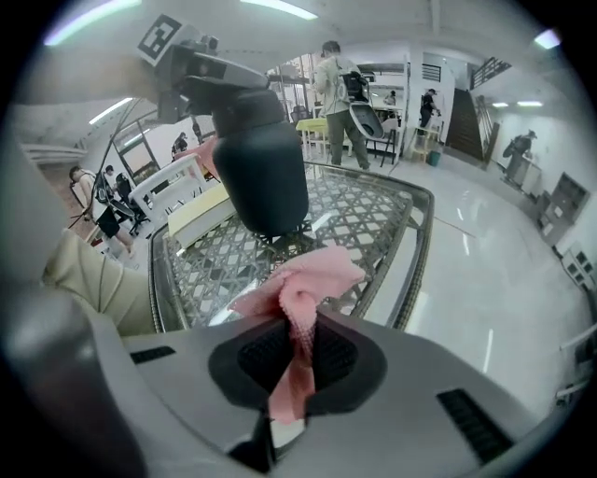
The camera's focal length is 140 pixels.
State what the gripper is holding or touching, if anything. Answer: The gripper is holding a pink cloth between its jaws.
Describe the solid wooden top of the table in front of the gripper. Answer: The tabletop isn't solid wood; it looks like clear glass over a woven lattice pattern.
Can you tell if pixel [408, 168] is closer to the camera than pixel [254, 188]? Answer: no
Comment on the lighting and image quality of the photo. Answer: The room is brightly lit by ceiling lights, and the wide-angle image is distorted, slightly soft and dark at the corners.
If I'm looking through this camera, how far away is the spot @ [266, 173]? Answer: 6.6 inches
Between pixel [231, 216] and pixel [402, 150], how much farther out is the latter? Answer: 76.6 inches
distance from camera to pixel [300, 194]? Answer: 8.6 inches
